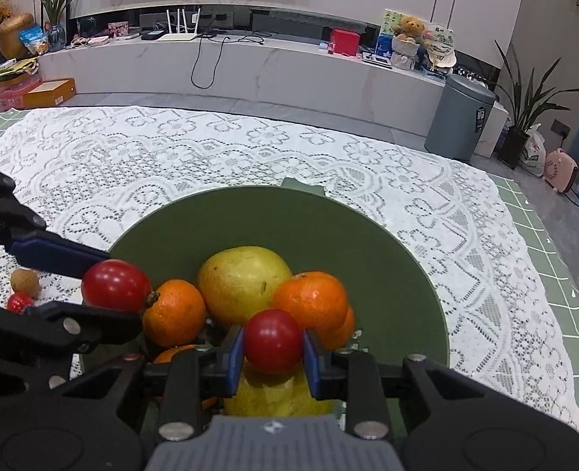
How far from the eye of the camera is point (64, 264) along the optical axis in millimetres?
125

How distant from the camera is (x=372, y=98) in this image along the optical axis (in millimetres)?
1532

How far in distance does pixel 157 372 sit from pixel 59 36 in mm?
2448

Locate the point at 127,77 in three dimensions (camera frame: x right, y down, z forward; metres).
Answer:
(-0.904, -0.916, 1.568)

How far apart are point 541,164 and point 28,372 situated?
2.24 meters

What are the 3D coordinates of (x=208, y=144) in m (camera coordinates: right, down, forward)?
(-0.109, -0.124, 0.432)

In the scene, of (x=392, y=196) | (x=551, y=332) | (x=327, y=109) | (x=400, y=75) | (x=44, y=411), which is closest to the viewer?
(x=44, y=411)

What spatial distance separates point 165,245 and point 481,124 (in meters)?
1.53

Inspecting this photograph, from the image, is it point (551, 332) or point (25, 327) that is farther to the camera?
point (551, 332)

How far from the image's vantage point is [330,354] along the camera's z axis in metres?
0.11

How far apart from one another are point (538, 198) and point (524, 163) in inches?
11.12

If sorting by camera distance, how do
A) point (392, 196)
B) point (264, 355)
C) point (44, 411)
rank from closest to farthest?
point (44, 411) → point (264, 355) → point (392, 196)

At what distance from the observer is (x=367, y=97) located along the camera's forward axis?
1535mm

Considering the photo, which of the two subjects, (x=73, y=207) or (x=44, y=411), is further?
(x=73, y=207)

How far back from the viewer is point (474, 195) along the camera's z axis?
1.443 feet

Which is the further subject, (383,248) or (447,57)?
(447,57)

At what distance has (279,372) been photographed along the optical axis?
0.440 ft

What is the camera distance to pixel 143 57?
1490 millimetres

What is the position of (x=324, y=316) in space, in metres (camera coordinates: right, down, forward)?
(0.019, 0.043, 0.172)

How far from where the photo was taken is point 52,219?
29.5 cm

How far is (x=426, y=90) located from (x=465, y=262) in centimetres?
144.0

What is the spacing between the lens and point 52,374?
71mm

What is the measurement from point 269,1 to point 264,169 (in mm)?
1599
